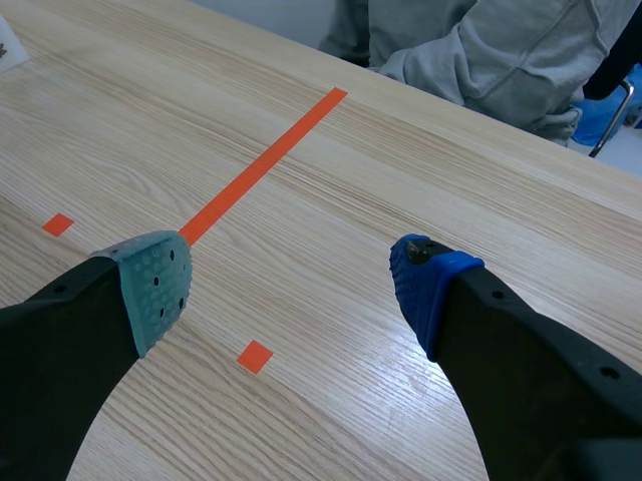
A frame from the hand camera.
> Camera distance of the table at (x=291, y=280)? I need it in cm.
33.3 cm.
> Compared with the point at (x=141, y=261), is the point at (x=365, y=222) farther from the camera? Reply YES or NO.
YES.
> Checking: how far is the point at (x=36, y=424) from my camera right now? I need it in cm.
7.4 cm.
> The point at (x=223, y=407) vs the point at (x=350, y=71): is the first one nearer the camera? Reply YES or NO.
YES.
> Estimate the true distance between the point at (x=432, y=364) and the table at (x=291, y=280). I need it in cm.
13.1 cm.
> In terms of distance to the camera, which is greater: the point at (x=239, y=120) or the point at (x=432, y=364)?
The point at (x=239, y=120).
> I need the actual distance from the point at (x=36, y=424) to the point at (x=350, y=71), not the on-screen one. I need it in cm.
52.4 cm.
